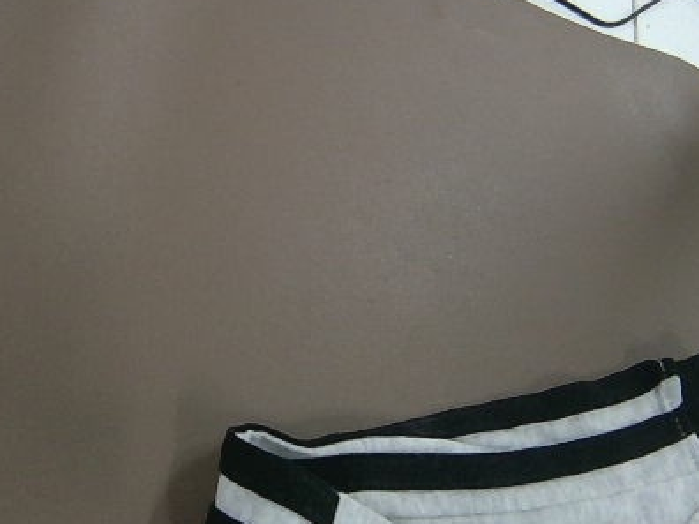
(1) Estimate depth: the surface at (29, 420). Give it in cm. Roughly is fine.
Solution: 23cm.
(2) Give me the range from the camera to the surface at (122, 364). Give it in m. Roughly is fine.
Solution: 0.25m.
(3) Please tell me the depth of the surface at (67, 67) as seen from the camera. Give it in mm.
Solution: 287mm.
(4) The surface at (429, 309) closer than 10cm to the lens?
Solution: No.
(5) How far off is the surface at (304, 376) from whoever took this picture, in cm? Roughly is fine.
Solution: 28cm.
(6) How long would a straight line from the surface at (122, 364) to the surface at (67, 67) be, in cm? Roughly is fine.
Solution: 11cm.
